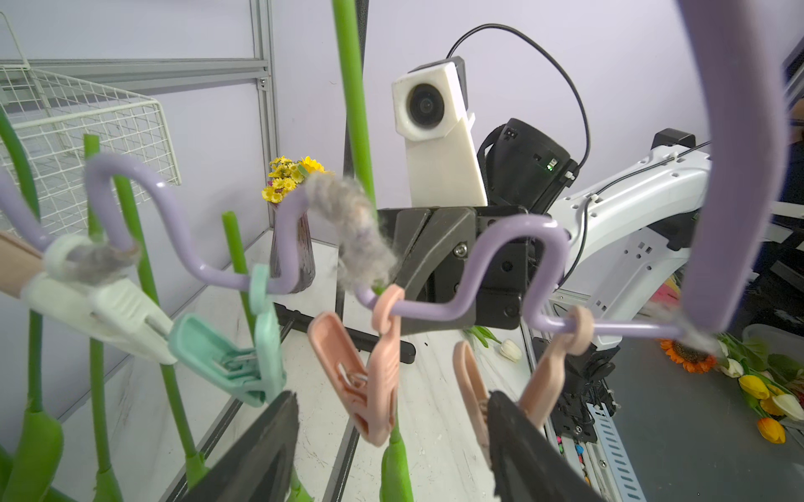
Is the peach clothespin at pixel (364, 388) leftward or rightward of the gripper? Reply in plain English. Relative to the end effector, the peach clothespin at pixel (364, 388) falls on the left.
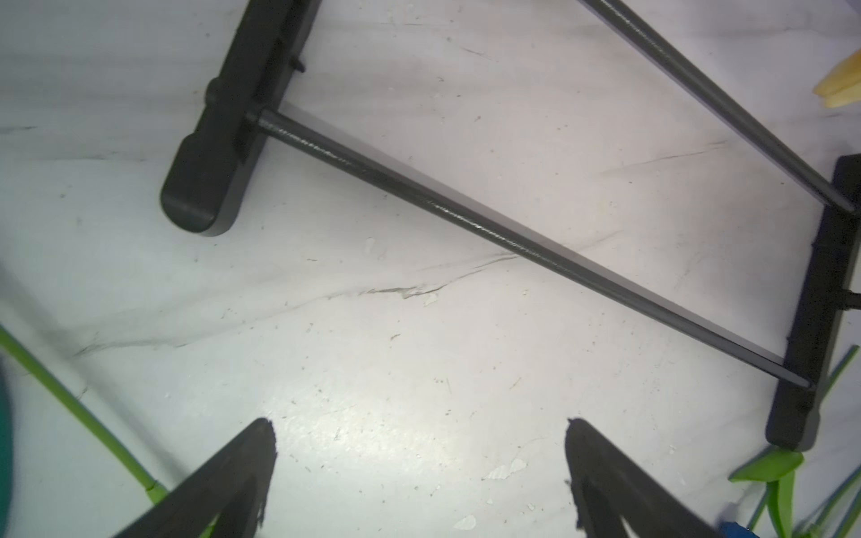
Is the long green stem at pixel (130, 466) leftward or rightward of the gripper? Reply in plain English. Relative to the end effector, the long green stem at pixel (130, 466) falls on the left.
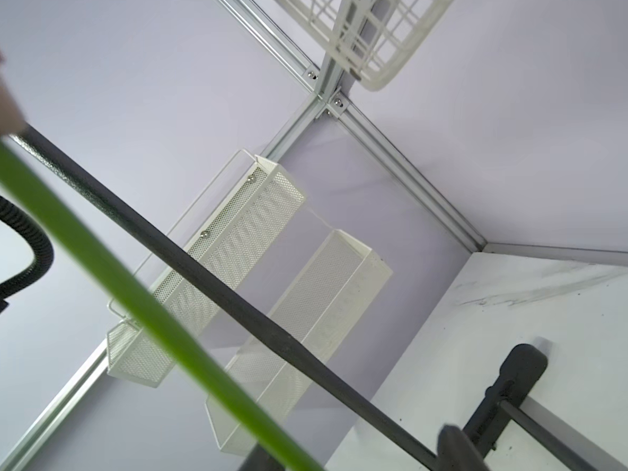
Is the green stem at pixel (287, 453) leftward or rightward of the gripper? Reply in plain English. Relative to the end effector, the green stem at pixel (287, 453) falls on the left.
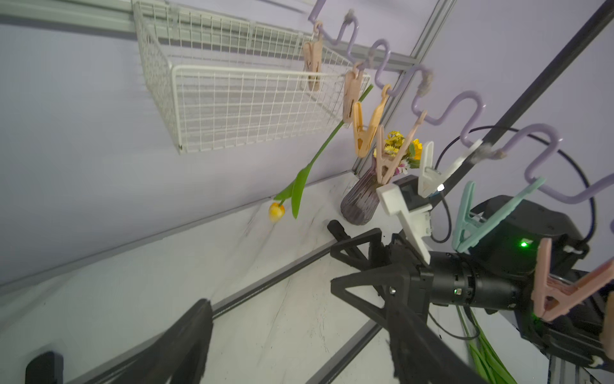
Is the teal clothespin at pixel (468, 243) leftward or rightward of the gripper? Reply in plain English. Relative to the end effector, the teal clothespin at pixel (468, 243) falls on the right.
